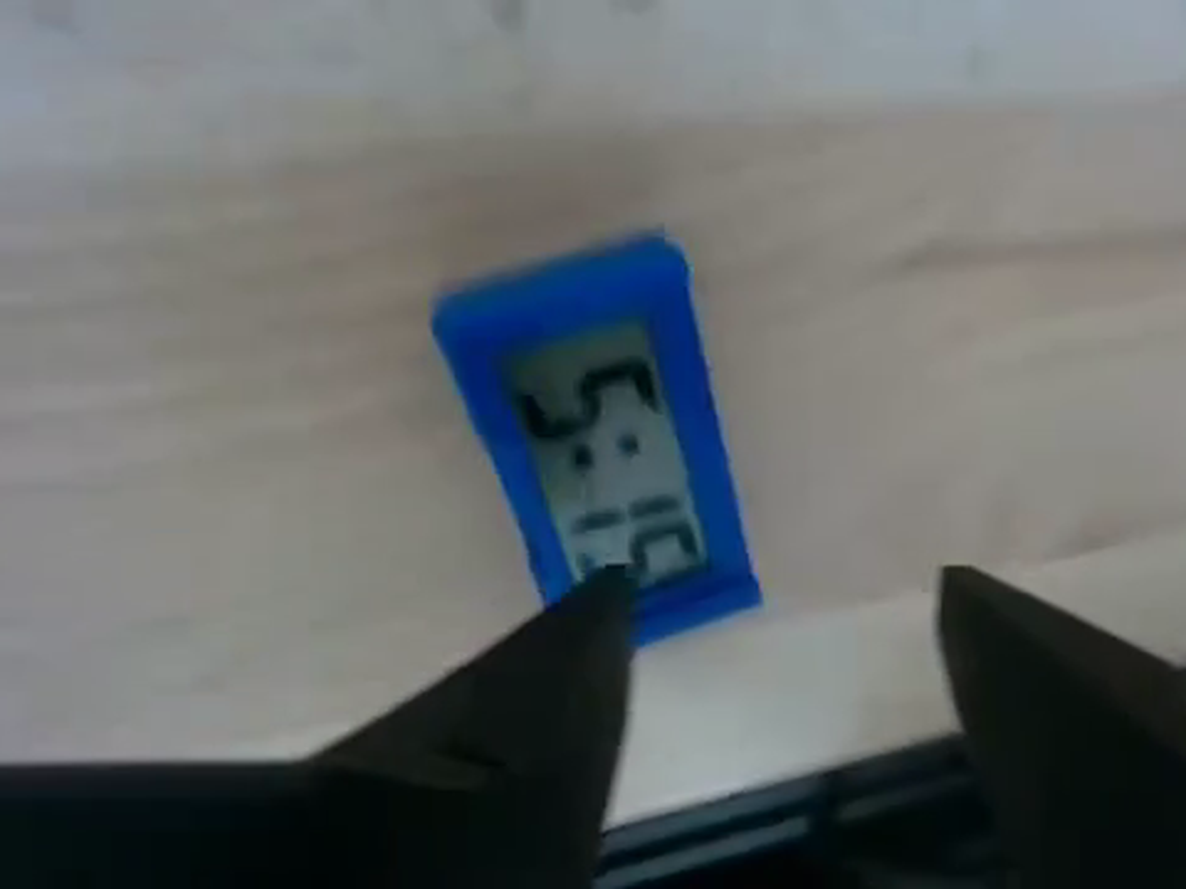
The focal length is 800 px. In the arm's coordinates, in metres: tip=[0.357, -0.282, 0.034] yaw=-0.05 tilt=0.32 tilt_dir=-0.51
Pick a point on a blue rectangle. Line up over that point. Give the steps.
Blue rectangle: pixel (594, 433)
Where the gripper would land: (744, 527)
Gap right in the picture ~ -0.022 m
Gap up in the picture ~ 0.019 m
Picture right, in the arm's axes = (cos(yaw), sin(yaw)) = (cos(-0.05), sin(-0.05)) = (0.999, -0.050)
Picture up, in the arm's axes = (-sin(yaw), cos(yaw)) = (0.050, 0.999)
Move = gap right * picture right + gap up * picture up = -0.022 * (0.999, -0.050) + 0.019 * (0.050, 0.999) = (-0.021, 0.020) m
Goal = tip + move = (0.357, -0.282) + (-0.021, 0.020) = (0.336, -0.262) m
Length of the move = sqrt((-0.021)**2 + 0.020**2) = 0.029 m
Already lined up (within 0.02 m)? 0.029 >= 0.02, so no
